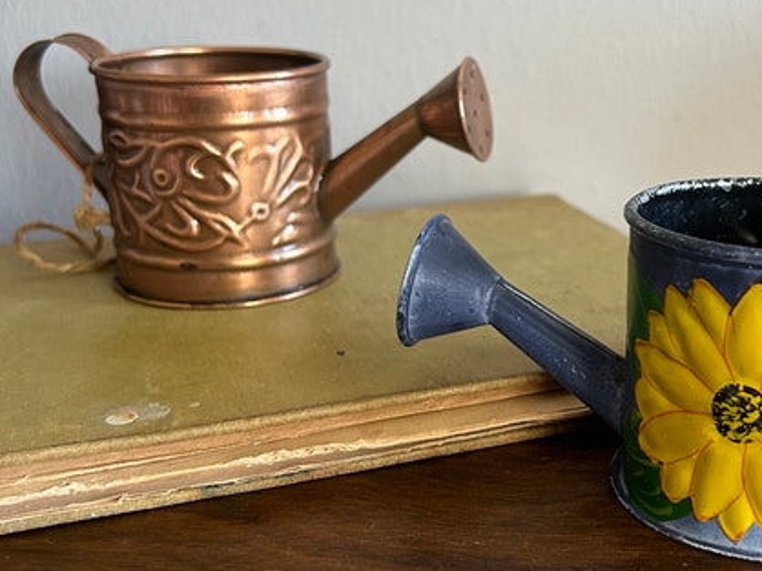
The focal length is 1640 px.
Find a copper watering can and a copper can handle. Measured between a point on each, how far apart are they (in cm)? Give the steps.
Copper watering can: at (234, 161), depth: about 43.2 cm
Copper can handle: at (46, 106), depth: about 46.4 cm
Difference across the image: about 6.2 cm
Depth difference = 46.4 - 43.2 = 3.2 cm
Distance = sqrt(difference across the image^2 + depth difference^2) = sqrt(6.2^2 + 3.2^2) = 7.0 cm
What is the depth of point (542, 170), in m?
0.565
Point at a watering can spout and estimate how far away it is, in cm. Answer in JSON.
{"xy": [505, 309], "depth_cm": 37.7}
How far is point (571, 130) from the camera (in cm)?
55.7
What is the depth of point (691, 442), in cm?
34.5
